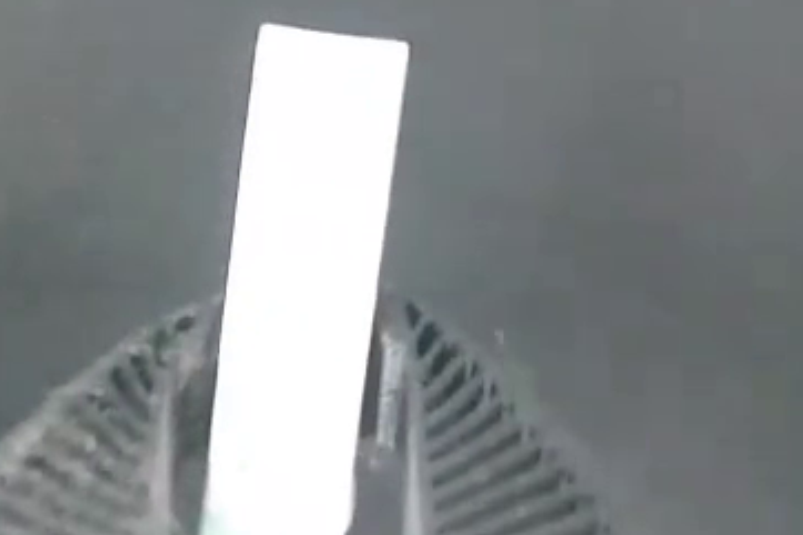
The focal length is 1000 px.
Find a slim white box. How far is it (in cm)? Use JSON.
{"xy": [313, 163], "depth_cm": 12.3}
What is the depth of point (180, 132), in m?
0.243
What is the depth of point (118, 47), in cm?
24.2
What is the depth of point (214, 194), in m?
0.243
